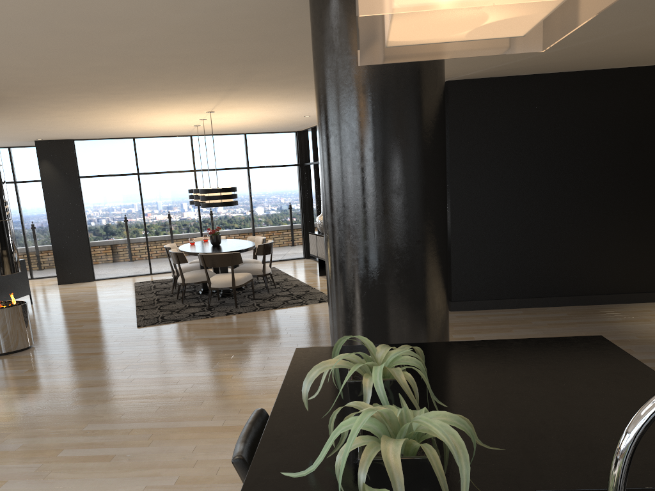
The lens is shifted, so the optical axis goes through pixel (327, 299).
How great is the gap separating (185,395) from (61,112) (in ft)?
14.9

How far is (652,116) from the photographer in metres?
6.44

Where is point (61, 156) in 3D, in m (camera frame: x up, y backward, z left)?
(2.69, -10.65, 5.01)

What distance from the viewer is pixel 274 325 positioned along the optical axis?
22.6ft

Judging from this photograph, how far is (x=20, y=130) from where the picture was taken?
8716 mm

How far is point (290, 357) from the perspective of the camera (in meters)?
5.63

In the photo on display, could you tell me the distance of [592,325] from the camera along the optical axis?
19.9 feet

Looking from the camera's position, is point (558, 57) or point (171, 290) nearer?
point (558, 57)

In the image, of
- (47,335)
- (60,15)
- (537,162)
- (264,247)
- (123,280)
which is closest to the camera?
(60,15)

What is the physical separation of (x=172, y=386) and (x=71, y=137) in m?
7.24

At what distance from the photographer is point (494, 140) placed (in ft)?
21.7

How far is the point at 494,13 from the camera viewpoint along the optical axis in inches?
51.9

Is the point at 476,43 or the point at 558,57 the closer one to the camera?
the point at 476,43

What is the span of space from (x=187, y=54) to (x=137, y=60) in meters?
0.44

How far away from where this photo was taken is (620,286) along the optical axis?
687 cm

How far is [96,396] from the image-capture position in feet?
16.0

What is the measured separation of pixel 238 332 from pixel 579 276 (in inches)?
165

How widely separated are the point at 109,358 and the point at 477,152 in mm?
4745

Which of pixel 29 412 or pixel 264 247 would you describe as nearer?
pixel 29 412

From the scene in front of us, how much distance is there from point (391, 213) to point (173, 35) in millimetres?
2092

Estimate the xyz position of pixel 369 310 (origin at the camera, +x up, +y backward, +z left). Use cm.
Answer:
(-6, -316, -23)

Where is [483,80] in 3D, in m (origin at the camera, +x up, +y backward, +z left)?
(2.51, -6.47, -1.78)

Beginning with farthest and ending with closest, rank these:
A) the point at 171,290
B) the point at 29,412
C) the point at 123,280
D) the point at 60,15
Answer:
the point at 123,280, the point at 171,290, the point at 29,412, the point at 60,15
